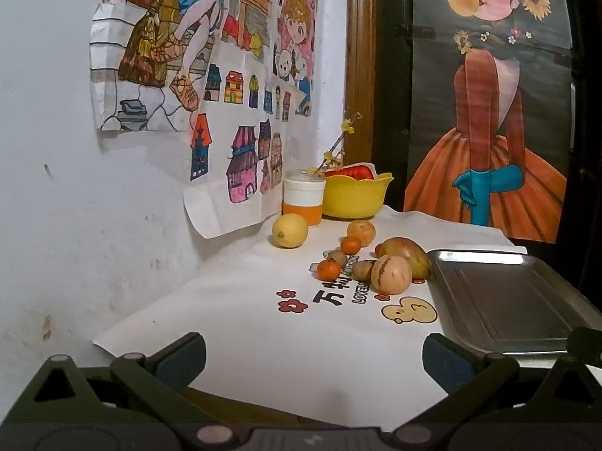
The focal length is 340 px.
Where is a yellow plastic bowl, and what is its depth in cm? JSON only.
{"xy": [357, 194], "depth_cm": 70.1}
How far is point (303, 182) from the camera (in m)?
0.636
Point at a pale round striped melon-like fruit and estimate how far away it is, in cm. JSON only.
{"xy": [391, 274], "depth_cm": 38.2}
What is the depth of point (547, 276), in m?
0.429
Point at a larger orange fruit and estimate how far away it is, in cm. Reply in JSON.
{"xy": [361, 232], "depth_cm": 55.6}
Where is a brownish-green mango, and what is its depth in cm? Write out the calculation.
Position in the image: (407, 254)
Edge pixels: (383, 242), (430, 269)
Span in pixels = √((430 - 383)² + (269 - 242)²) = 54 px
Physical span ≈ 7.2 cm
Distance from the camera = focal length · physical span / span in pixels = 340 · 7.2 / 54 = 45.3 cm
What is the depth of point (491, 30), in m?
0.846
